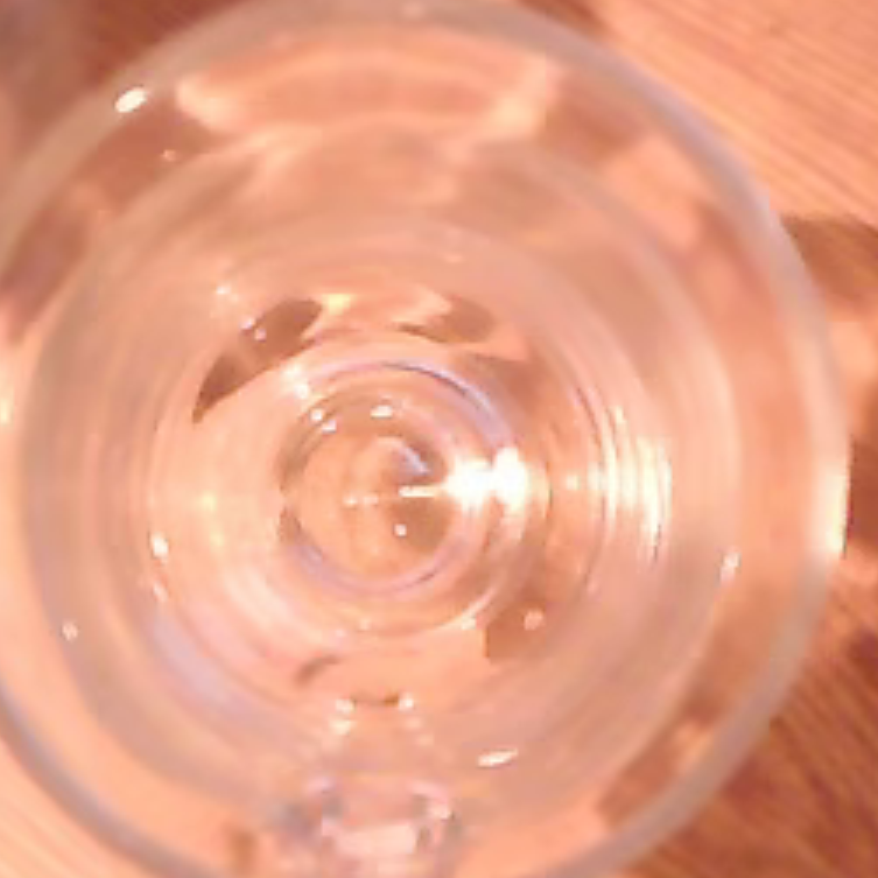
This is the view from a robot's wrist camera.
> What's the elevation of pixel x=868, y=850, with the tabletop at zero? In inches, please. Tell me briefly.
It's 0.0 inches up.
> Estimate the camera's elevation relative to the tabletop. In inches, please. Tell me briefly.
The camera is at 9.1 inches.
